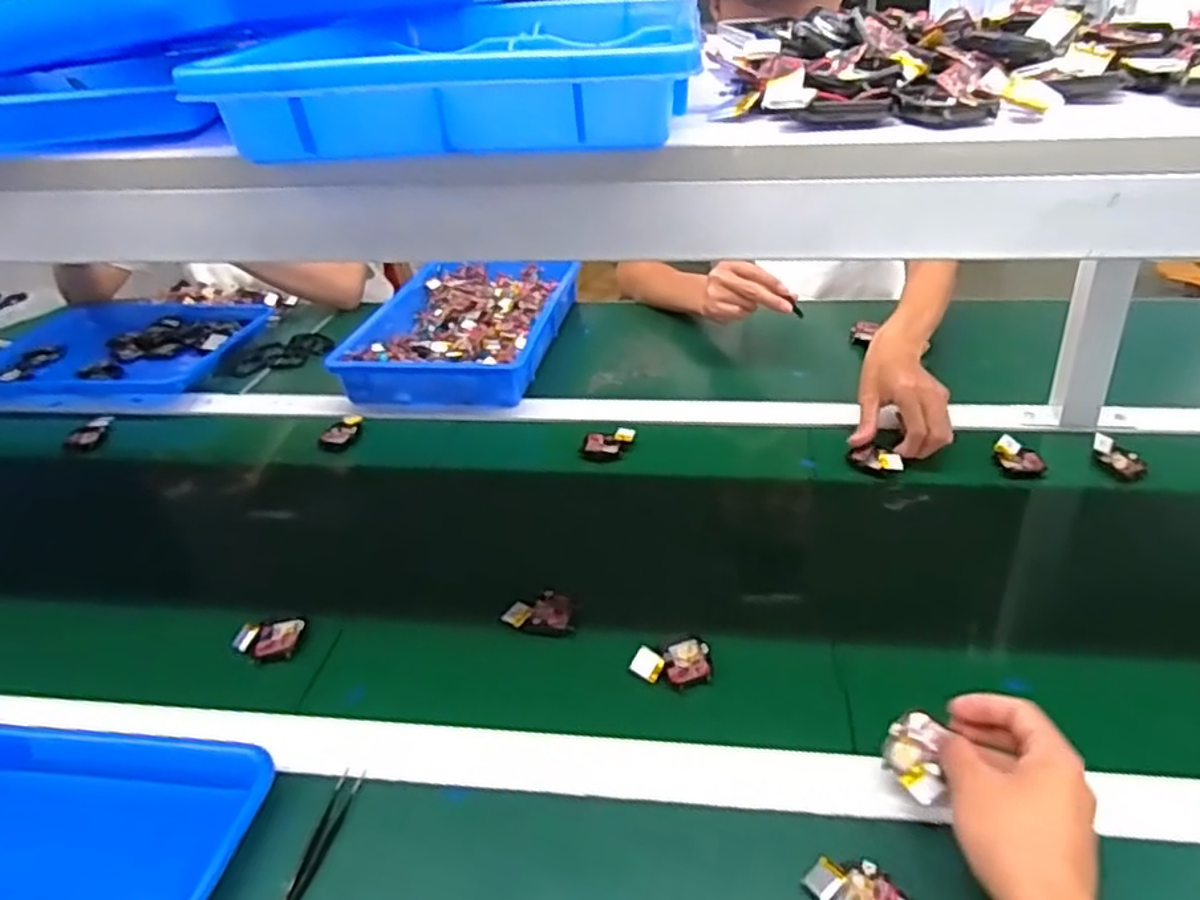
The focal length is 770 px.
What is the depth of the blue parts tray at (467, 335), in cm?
109.0
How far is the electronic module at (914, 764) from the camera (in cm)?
47.6
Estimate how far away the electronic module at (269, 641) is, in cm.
63.9
